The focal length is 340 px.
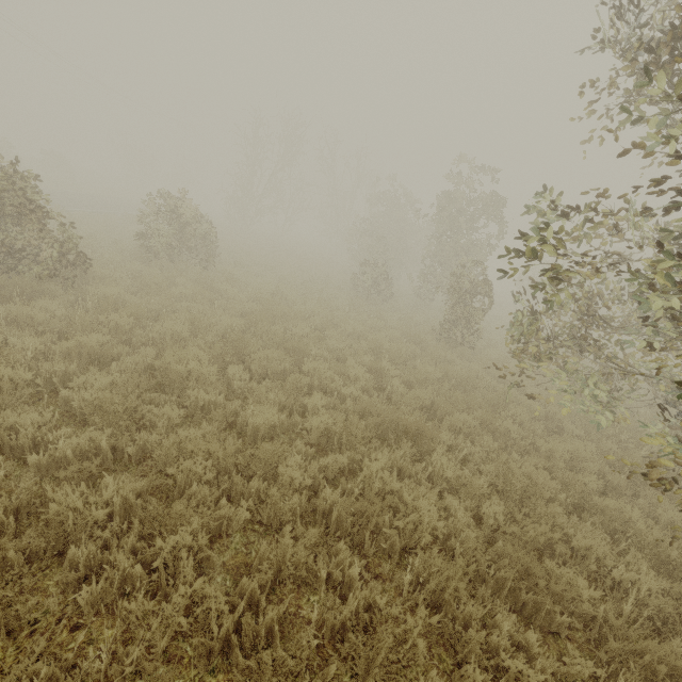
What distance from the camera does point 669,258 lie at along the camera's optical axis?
2.97 meters

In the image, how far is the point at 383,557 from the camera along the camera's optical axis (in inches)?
153

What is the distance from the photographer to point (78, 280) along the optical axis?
933 centimetres

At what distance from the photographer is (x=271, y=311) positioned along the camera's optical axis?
10.4m

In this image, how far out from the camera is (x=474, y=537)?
4125mm

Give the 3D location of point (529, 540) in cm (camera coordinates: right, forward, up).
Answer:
(226, 411, -241)

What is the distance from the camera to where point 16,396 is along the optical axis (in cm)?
446

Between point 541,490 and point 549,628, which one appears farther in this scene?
point 541,490

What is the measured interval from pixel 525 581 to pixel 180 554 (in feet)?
11.5

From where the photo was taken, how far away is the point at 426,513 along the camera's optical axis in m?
3.84

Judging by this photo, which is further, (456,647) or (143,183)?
(143,183)

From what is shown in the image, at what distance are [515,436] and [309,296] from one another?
356 inches

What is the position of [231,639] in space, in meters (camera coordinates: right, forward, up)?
(-0.84, 2.63, -2.31)

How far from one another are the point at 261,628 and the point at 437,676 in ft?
4.70

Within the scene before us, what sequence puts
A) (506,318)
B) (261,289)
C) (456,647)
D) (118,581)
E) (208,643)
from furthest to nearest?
(506,318) > (261,289) > (456,647) > (118,581) > (208,643)

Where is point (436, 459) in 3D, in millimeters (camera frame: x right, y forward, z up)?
(1443, 5160, -1798)

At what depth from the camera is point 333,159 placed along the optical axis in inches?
1275

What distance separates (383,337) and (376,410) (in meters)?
3.64

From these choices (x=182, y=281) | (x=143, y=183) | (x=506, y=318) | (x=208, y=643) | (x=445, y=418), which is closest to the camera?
(x=208, y=643)

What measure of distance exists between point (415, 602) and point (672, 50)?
6029 mm

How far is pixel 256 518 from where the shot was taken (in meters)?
3.82

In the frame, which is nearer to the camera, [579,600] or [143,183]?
[579,600]

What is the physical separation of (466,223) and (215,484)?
1634 cm
